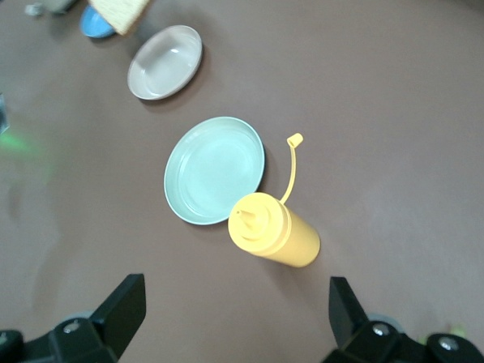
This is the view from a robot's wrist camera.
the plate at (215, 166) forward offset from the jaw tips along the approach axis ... 40.3 centimetres
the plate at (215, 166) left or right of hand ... left
